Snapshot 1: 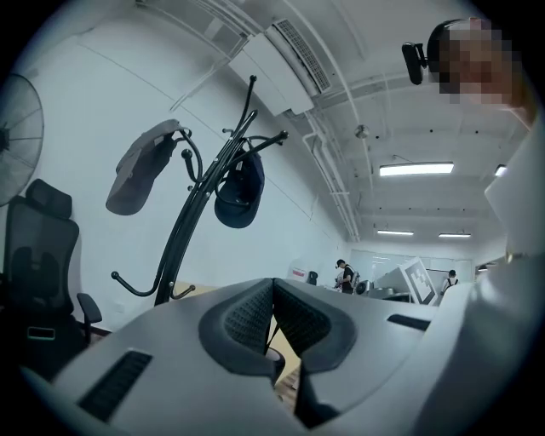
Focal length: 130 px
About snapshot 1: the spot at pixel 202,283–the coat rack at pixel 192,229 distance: 4ft
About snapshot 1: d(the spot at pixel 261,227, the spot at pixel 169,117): 5ft
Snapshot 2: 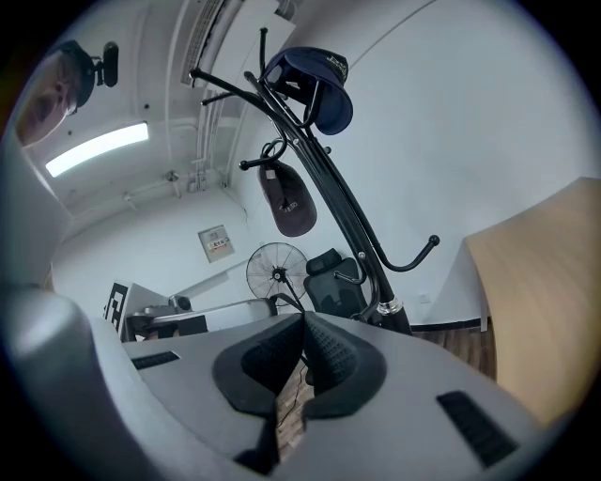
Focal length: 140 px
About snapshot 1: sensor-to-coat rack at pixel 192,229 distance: 1ft
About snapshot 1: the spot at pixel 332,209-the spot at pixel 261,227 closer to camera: the spot at pixel 261,227
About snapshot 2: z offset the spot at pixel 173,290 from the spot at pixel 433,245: 5ft
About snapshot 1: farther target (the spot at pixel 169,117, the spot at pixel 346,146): the spot at pixel 346,146
